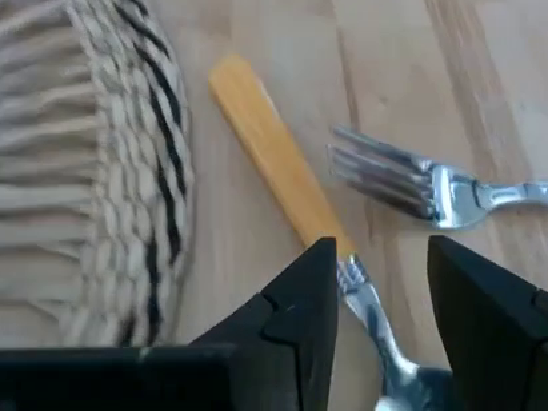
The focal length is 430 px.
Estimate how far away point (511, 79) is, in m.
0.198
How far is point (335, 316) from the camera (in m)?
0.094
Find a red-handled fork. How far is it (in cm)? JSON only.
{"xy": [396, 176], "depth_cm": 15.8}
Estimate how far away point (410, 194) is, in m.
0.155
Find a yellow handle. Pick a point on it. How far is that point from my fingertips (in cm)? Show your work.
Where the fingertips would meet: at (379, 251), depth ≈ 11.0 cm
Yellow handle: at (239, 92), depth ≈ 16.9 cm
Forward = object depth - fingertip depth = 16.9 - 11.0 = 5.9 cm
Right of the fingertips ≈ -4.9 cm
Down from the fingertips ≈ -5.2 cm
Distance = √(forward² + right² + down²) = √(5.9² + (-4.9)² + (-5.2)²) = 9.3 cm
